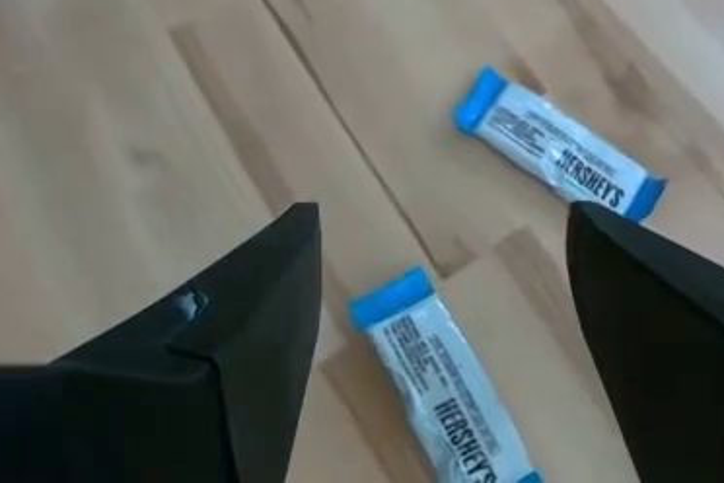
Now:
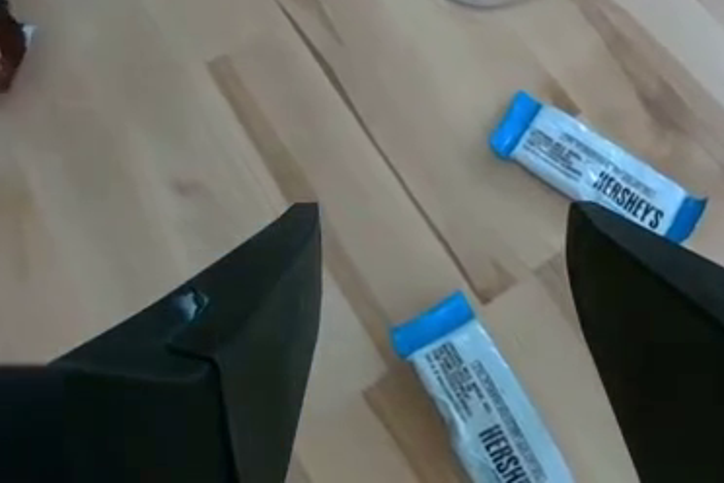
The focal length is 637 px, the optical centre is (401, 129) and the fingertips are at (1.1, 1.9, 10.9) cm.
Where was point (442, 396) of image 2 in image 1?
[399, 369]
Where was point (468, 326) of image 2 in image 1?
[426, 300]
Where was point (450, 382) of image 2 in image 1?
[407, 356]
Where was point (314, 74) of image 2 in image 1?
[279, 46]
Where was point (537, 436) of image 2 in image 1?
[493, 410]
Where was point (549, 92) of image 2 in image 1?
[516, 70]
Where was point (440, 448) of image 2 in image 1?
[396, 422]
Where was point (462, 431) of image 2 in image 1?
[417, 404]
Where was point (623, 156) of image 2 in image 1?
[586, 135]
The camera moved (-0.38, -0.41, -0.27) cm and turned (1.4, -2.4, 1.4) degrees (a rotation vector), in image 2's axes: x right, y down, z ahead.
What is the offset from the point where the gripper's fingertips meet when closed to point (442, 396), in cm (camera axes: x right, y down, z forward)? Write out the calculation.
Match in image 1: (399, 369)
Lens distortion: small
With the camera's turn undone = (399, 369) rotated by (-1.4, 2.4, -1.4) degrees = (432, 387)
Shift in x = 432 - 442 = -10 px
Pixels from centre = 432 - 401 = 31 px
Depth = (focal length · move right - pixels from centre · move ahead) / shift = (637 · (-0.38) - 31 · (-0.27)) / (-10) = (-242.06 - (-8.37)) / (-10) = -233.69 / (-10) = 23.4 cm
Right of the camera = (x - centre x) · depth / focal length = (442 - 401) · 23.4 / 637 = 1.5 cm
Down from the camera = (y - centre y) · depth / focal length = (396 - 129) · 23.4 / 637 = 9.8 cm
From the fingertips = (right, down, depth) - fingertips = (1.5, 9.8, 23.4) - (1.1, 1.9, 10.9) = (0.4, 7.9, 12.5) cm
If I closed now, would that point be between the fingertips? no
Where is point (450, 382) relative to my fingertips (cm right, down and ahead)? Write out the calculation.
Match in image 1: (407, 356)
Lens distortion: small
With the camera's turn undone = (407, 356) rotated by (-1.4, 2.4, -1.4) degrees = (440, 374)
Shift in x = 440 - 450 = -10 px
Pixels from centre = 440 - 401 = 39 px
Depth = (focal length · move right - pixels from centre · move ahead) / shift = (637 · (-0.38) - 39 · (-0.27)) / (-10) = (-242.06 - (-10.53)) / (-10) = -231.53 / (-10) = 23.2 cm
Right of the camera = (x - centre x) · depth / focal length = (450 - 401) · 23.2 / 637 = 1.8 cm
Down from the camera = (y - centre y) · depth / focal length = (382 - 129) · 23.2 / 637 = 9.2 cm
From the fingertips = (right, down, depth) - fingertips = (1.8, 9.2, 23.2) - (1.1, 1.9, 10.9) = (0.7, 7.3, 12.3) cm
If I closed now, would that point be between the fingertips? no
